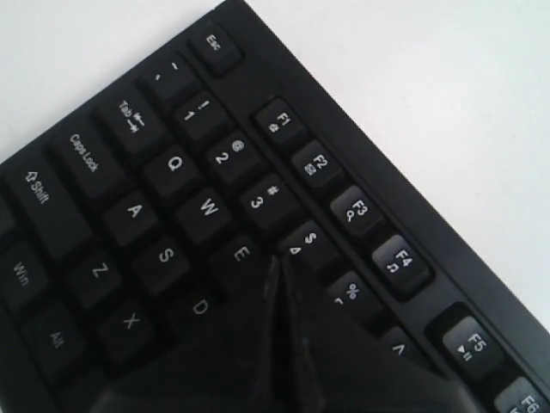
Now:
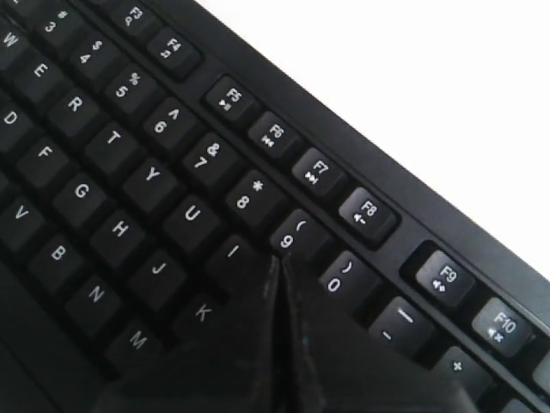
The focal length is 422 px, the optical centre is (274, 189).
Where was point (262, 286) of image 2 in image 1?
on the gripper
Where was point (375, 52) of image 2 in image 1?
out of view
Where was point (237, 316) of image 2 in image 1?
on the gripper
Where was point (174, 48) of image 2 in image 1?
[403, 261]
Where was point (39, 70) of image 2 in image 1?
[239, 253]
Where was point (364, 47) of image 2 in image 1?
out of view
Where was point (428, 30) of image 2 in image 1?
out of view
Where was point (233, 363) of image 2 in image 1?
on the gripper
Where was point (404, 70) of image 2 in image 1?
out of view
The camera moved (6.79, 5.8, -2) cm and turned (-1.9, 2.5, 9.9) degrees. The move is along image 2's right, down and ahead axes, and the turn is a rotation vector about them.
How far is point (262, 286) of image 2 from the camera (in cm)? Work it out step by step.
In image 1: it moves with the camera, so can't triangulate
Estimated depth ≈ 9.4 cm
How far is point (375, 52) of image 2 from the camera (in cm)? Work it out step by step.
In image 1: out of view, so can't triangulate
Estimated depth ≈ 16.5 cm
